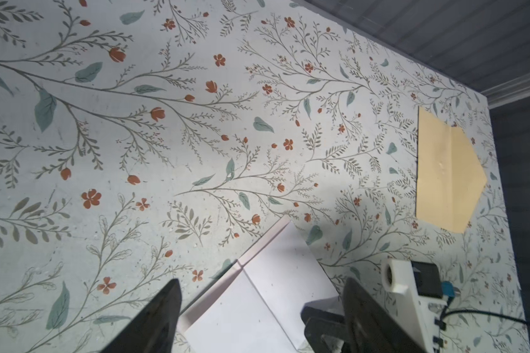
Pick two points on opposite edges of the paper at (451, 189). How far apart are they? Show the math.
Actual size ≈ 22.0 cm
Opposite edges: (450, 230), (453, 127)
Size in pixels = √((453 - 450)² + (230 - 127)²) = 103 px
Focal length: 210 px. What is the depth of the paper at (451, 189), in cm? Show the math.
Distance = focal length · actual size / size in pixels = 210 · 22.0 / 103 = 44.9 cm
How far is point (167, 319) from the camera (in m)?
0.081
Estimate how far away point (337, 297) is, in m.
0.293
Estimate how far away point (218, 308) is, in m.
0.234
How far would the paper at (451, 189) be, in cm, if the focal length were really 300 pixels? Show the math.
Distance = focal length · actual size / size in pixels = 300 · 22.0 / 103 = 64.1 cm
